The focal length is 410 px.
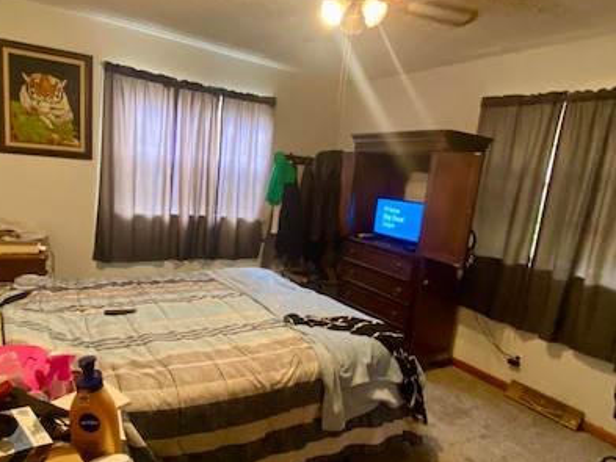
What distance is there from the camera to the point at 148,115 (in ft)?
10.7

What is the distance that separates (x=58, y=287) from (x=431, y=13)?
8.23 ft

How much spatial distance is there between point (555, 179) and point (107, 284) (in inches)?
118

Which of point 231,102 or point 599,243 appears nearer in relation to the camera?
point 599,243

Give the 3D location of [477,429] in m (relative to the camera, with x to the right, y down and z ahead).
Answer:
(1.03, 1.23, 2.60)

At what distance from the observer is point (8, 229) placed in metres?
2.74

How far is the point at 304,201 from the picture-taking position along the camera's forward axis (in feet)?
13.5

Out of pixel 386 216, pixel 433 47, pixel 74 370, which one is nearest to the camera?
pixel 74 370

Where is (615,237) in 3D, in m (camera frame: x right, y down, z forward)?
(1.83, 0.04, 2.63)

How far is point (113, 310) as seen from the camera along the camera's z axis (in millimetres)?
1991

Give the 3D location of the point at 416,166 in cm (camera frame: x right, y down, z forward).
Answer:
(94, -57, 379)

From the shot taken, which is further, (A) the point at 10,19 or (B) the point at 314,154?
(B) the point at 314,154

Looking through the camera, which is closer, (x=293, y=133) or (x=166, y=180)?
(x=166, y=180)

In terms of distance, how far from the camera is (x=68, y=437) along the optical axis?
32.1 inches

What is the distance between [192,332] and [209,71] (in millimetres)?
2539

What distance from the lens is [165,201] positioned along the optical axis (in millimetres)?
3445

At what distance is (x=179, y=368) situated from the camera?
1521 mm

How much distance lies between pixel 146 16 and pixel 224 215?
5.52 ft

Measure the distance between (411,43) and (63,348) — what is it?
2.95 metres

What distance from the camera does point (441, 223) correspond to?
300cm

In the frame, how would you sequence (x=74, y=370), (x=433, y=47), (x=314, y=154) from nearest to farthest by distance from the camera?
1. (x=74, y=370)
2. (x=433, y=47)
3. (x=314, y=154)

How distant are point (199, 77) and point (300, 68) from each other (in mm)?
1034

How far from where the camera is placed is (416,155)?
142 inches
